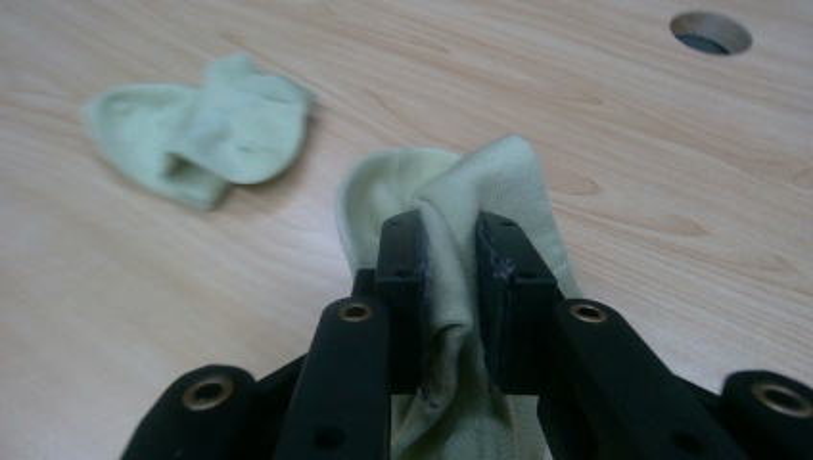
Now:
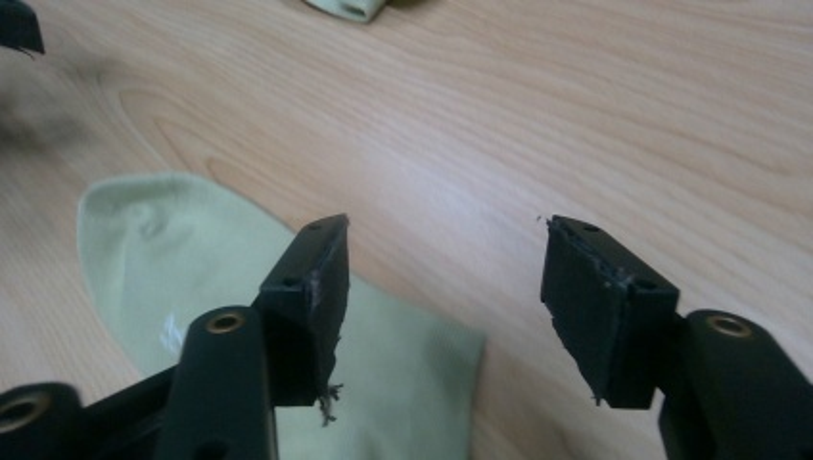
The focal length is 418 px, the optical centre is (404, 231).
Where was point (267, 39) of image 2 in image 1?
[85, 230]
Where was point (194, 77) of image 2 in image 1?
out of view
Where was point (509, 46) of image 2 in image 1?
hidden
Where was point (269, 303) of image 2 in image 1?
on the gripper
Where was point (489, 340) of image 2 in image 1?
out of view
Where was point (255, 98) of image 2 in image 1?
[60, 325]
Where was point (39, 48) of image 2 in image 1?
out of view
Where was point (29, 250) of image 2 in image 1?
out of view
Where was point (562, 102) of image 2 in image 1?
hidden
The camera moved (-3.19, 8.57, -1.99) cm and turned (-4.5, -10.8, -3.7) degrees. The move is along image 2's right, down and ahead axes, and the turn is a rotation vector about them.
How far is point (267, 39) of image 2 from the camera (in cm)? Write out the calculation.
Match in image 1: (85, 230)
Lens distortion: small
With the camera's turn undone = (85, 230) rotated by (4.5, 10.8, 3.7) degrees = (196, 183)
Parallax in y = 183 − 39 = 144 px
Pixels from centre = 183 − 231 = -48 px
Depth = (focal length × move down − pixels from centre × move ahead) ÷ parallax = (418 × 8.57 − (-48) × (-1.99)) ÷ 144 = (3582.26 − 95.52) ÷ 144 = 3486.74 ÷ 144 = 24.2 cm
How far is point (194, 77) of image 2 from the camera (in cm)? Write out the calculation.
Match in image 1: out of view, so can't triangulate
Depth ≈ 23.2 cm
